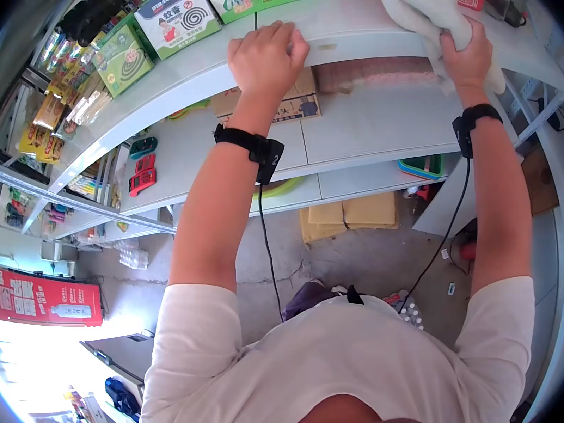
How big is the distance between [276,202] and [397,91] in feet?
2.246

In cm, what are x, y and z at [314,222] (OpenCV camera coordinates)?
(19.8, 6.5, 133.4)

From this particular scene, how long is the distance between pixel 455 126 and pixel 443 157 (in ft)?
2.045

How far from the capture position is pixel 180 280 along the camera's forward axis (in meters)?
0.219

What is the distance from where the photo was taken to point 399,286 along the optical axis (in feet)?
4.182

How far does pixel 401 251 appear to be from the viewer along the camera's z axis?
132.1 cm

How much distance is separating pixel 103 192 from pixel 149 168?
28.8 centimetres

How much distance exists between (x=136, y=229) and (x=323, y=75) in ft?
4.913

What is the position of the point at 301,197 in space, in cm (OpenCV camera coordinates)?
(8.8, -6.4, 98.7)

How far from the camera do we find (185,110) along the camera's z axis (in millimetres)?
812

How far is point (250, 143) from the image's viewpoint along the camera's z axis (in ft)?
0.858

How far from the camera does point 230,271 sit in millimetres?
258

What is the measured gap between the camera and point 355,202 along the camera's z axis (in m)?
1.313

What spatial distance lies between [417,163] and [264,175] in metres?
0.753

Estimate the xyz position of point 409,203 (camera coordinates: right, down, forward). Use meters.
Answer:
(0.869, -0.050, 1.294)

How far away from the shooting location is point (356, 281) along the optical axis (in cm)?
131.4

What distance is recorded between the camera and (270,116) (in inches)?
10.71

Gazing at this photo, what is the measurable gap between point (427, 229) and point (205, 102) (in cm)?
150.7
